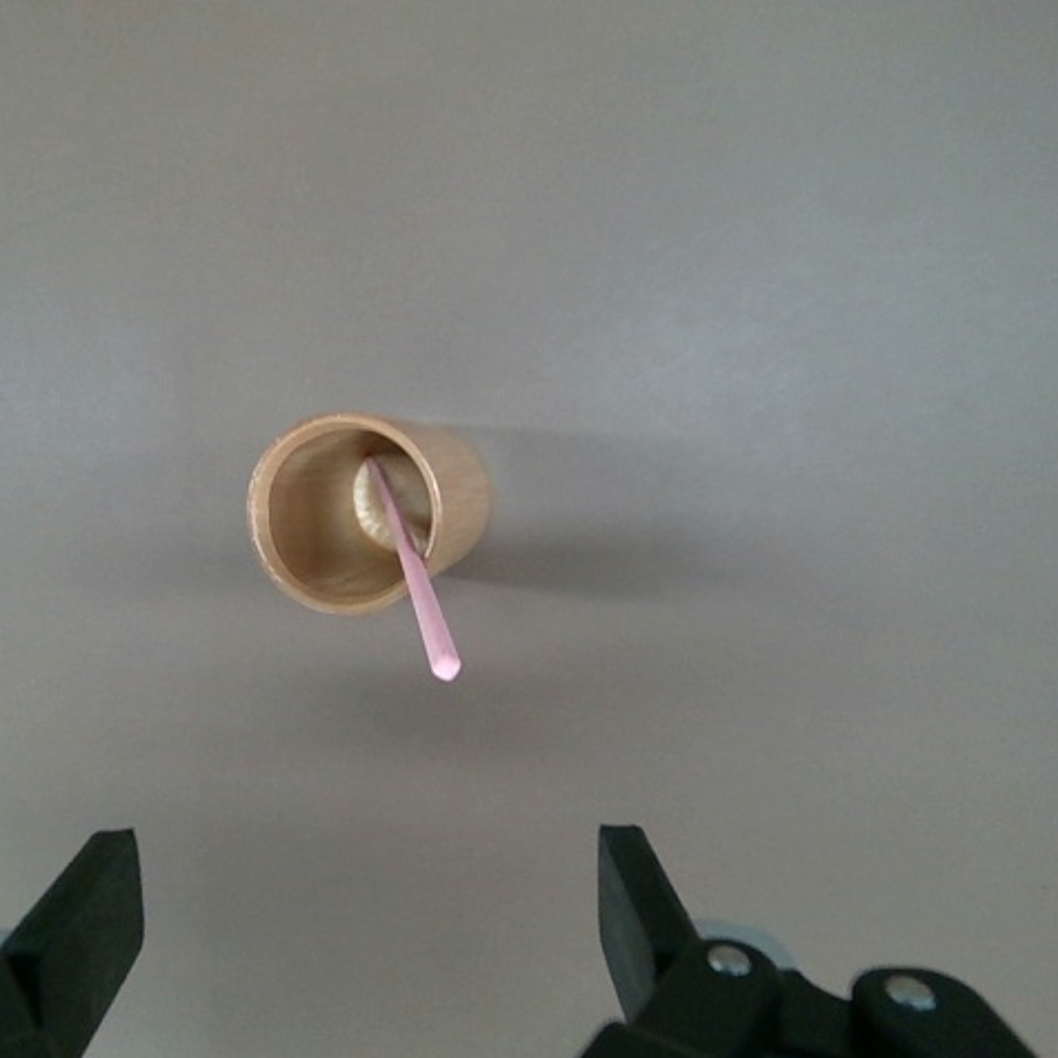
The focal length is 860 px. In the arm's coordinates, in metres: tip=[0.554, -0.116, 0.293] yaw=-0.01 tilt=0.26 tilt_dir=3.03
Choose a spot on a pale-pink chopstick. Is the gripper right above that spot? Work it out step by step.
Pale-pink chopstick: at (436, 639)
Spot straight below the gripper: (548, 599)
Gap right in the picture ≈ -0.015 m
Gap up in the picture ≈ 0.016 m, after correcting for the viewing angle (in raw pixels, the point is below the landing spot)
Picture right, in the arm's axes = (cos(yaw), sin(yaw)) = (cos(-0.01), sin(-0.01)) = (1.000, -0.010)
Picture up, in the arm's axes = (-sin(yaw), cos(yaw)) = (0.010, 1.000)
Move = gap right · picture right + gap up · picture up = -0.015 · (1.000, -0.010) + 0.016 · (0.010, 1.000) = (-0.015, 0.016) m
Target = tip + move = (0.554, -0.116) + (-0.015, 0.016) = (0.539, -0.100) m
Distance to move = √((-0.015)² + 0.016²) = 0.022 m
Lined up (within 0.02 m)? 0.022 ≥ 0.02, so no
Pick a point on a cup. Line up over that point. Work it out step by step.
Cup: at (323, 543)
Spot straight below the gripper: (548, 599)
Gap right in the picture ≈ -0.105 m
Gap up in the picture ≈ 0.033 m
Picture right, in the arm's axes = (cos(yaw), sin(yaw)) = (cos(-0.01), sin(-0.01)) = (1.000, -0.010)
Picture up, in the arm's axes = (-sin(yaw), cos(yaw)) = (0.010, 1.000)
Move = gap right · picture right + gap up · picture up = -0.105 · (1.000, -0.010) + 0.033 · (0.010, 1.000) = (-0.105, 0.034) m
Target = tip + move = (0.554, -0.116) + (-0.105, 0.034) = (0.449, -0.082) m
Distance to move = √((-0.105)² + 0.034²) = 0.110 m
Lined up before moving (within 0.02 m)? 0.110 ≥ 0.02, so no
